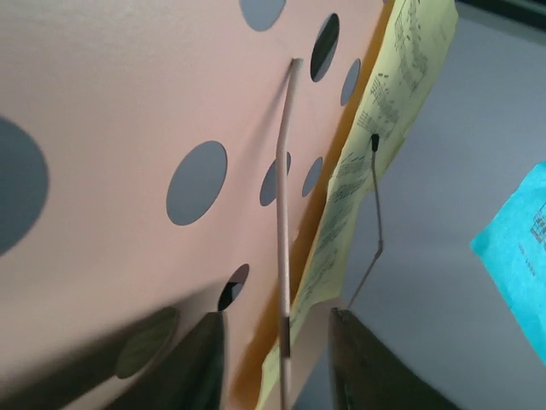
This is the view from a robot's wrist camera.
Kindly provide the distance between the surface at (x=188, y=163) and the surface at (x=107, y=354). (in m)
0.04 m.
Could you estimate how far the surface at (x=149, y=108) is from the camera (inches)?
2 in.
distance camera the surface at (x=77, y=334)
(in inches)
2 in.
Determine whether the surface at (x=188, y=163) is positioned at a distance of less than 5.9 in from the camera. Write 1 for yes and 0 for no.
1
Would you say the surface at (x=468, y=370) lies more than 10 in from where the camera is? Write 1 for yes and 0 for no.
1
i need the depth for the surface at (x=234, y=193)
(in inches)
3 in.
